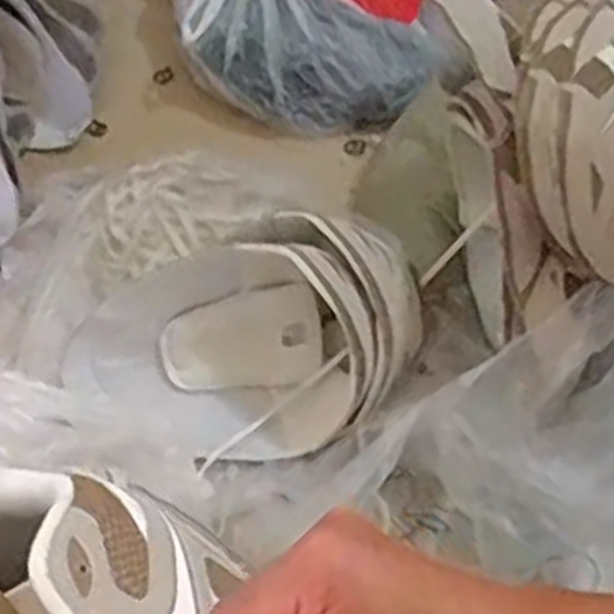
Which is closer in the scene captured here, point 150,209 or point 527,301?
point 527,301

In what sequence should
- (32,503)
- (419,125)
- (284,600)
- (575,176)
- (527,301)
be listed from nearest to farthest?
(284,600), (32,503), (575,176), (527,301), (419,125)

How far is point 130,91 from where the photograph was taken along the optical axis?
1.00m

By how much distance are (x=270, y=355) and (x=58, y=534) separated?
47.8cm

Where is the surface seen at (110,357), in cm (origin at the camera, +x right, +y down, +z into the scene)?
(-16.1, 4.1, 76.8)

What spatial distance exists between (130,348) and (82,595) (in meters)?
0.48

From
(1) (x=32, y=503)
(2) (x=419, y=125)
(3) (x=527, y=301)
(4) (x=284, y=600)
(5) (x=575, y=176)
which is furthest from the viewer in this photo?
(2) (x=419, y=125)

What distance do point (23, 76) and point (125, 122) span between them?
4.30 inches

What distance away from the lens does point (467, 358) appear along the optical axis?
798 millimetres

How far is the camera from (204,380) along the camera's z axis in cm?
78.6

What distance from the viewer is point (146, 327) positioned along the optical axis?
30.38 inches

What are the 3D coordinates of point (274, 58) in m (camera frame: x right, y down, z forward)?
(-0.033, -0.242, 0.952)

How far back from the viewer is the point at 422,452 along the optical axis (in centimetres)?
74.5

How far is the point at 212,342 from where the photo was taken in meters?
0.78

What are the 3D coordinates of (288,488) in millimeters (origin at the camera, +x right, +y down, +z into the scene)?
(-15, 145, 748)

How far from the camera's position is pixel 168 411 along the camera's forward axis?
0.78 m

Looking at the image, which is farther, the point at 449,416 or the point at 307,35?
the point at 307,35

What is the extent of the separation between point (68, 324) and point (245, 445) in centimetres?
18.8

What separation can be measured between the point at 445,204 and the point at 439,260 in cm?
5.8

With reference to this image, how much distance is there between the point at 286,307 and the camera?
2.555ft

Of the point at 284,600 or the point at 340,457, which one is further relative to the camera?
the point at 340,457

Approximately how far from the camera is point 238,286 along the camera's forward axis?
30.43 inches

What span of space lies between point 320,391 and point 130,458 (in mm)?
175
